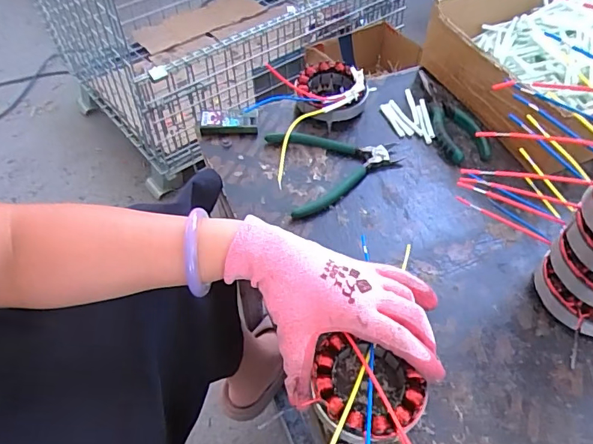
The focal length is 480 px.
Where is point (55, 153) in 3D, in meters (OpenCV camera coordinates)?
(-0.707, -0.200, 1.397)

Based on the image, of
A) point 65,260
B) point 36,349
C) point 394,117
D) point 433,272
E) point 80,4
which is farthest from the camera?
point 80,4

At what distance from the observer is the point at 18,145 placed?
4.642 ft

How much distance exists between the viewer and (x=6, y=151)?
1.40 m

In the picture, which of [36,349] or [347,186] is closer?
[36,349]

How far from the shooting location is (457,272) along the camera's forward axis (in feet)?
1.48

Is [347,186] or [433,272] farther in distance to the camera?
[347,186]

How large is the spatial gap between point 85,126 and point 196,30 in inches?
18.21

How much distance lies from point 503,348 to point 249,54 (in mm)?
879

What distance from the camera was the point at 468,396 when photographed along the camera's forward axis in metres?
0.38

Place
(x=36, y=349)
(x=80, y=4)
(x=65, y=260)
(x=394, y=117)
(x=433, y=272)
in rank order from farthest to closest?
(x=80, y=4) → (x=394, y=117) → (x=433, y=272) → (x=36, y=349) → (x=65, y=260)

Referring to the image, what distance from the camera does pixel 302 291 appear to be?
13.62 inches

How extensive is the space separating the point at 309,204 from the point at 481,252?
0.18m

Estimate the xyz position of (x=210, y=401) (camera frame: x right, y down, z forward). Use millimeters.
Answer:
(-164, 344, 913)

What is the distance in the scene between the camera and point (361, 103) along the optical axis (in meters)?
0.56

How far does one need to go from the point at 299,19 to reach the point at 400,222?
783 mm

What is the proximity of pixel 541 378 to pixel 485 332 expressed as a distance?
0.177ft

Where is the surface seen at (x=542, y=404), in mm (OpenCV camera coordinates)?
(194, 144, 376)

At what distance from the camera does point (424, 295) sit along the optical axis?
395 millimetres

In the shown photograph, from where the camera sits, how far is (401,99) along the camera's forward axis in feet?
1.98

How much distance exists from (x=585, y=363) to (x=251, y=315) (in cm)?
50.7

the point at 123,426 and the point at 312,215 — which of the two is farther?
the point at 312,215

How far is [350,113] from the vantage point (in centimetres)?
56.0
